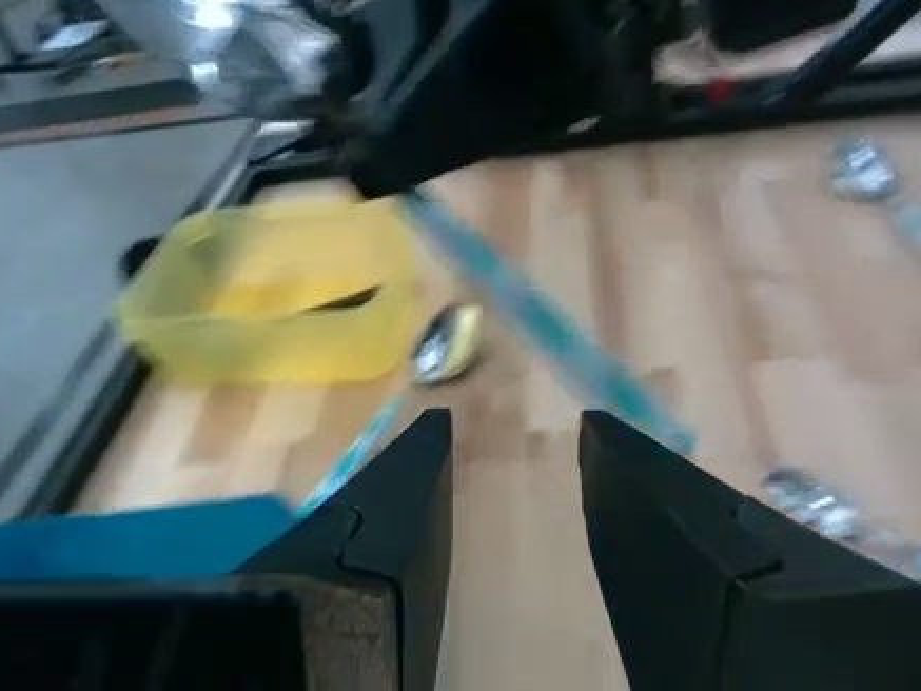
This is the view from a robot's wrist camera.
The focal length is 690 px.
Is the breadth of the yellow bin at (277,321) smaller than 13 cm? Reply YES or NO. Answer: NO
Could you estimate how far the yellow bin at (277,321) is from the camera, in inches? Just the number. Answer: 16.4
